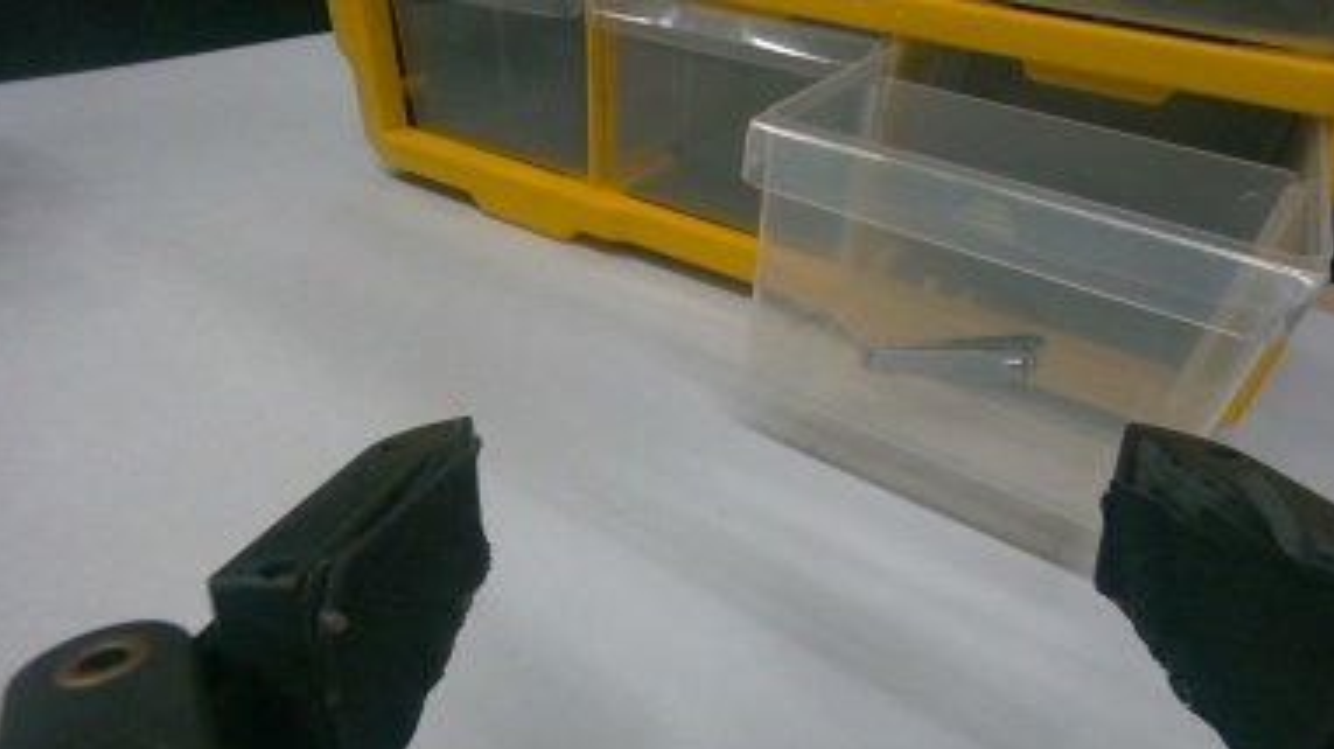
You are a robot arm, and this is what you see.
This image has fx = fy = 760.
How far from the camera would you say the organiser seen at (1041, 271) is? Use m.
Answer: 0.156 metres or so.
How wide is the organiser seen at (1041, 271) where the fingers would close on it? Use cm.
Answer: Just about 11.3 centimetres.
